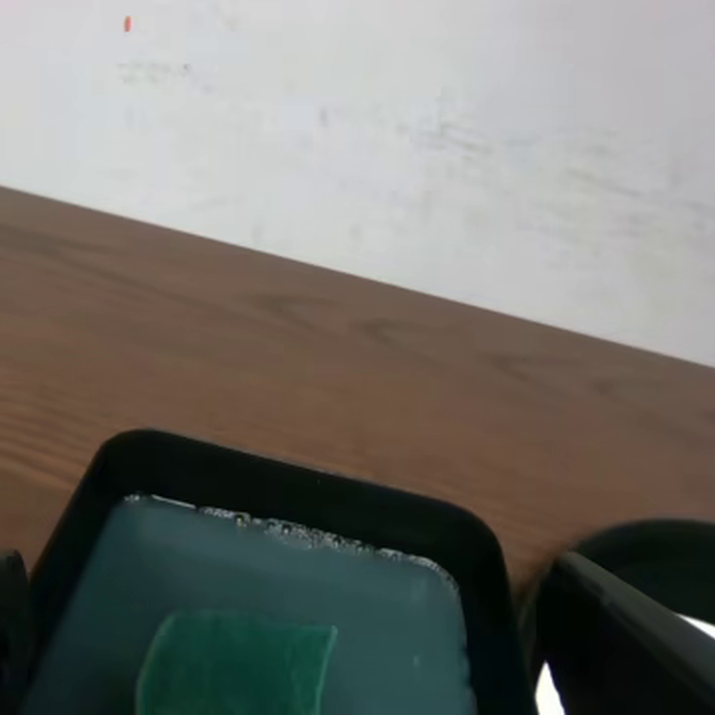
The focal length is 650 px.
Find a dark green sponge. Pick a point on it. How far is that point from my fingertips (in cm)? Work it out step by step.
Where the fingertips would meet: pixel (281, 588), depth ≈ 9.5 cm
Dark green sponge: pixel (235, 664), depth ≈ 23.1 cm
Ahead = object depth - fingertip depth = 23.1 - 9.5 = 13.6 cm
Right of the fingertips ≈ -1.8 cm
Down from the fingertips ≈ 7.6 cm
Distance = √(ahead² + right² + down²) = √(13.6² + (-1.8)² + 7.6²) = 15.7 cm
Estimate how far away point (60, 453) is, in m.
0.34
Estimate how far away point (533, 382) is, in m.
0.52
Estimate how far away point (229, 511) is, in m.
0.32
